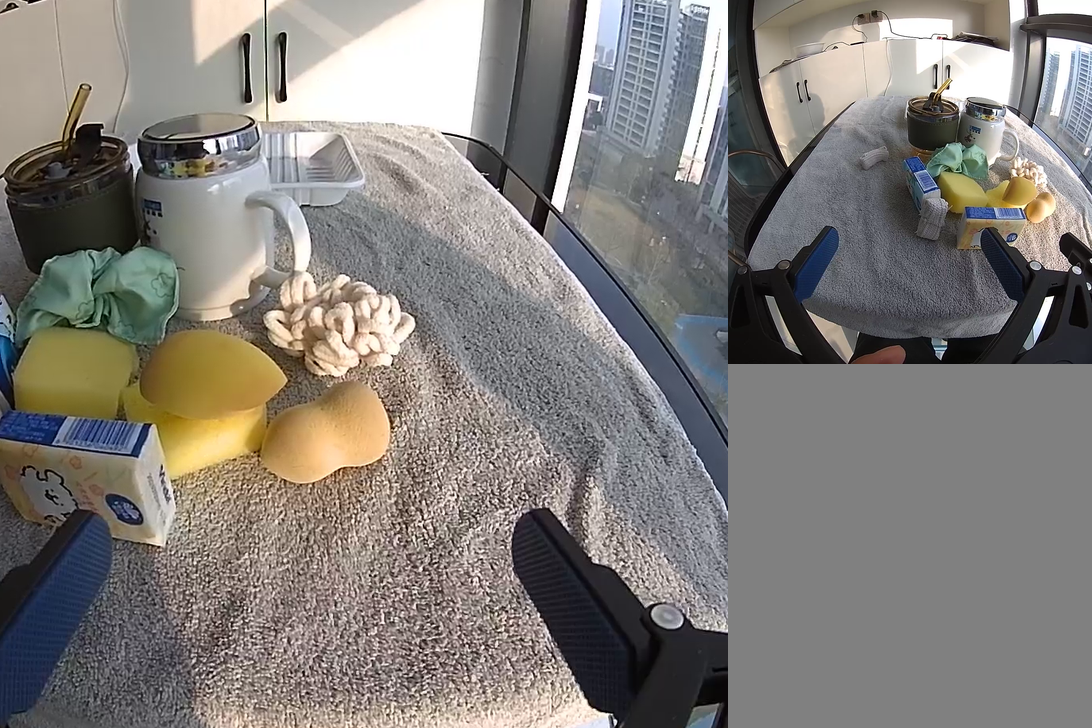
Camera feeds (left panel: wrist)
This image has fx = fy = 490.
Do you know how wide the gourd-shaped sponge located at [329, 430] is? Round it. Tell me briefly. About 0.03 metres.
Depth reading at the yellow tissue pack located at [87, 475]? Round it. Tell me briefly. The camera is 0.17 metres from the yellow tissue pack located at [87, 475].
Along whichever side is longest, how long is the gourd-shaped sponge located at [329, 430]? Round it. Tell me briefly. Approximately 0.06 metres.
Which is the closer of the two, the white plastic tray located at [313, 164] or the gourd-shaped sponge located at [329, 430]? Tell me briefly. It's the gourd-shaped sponge.
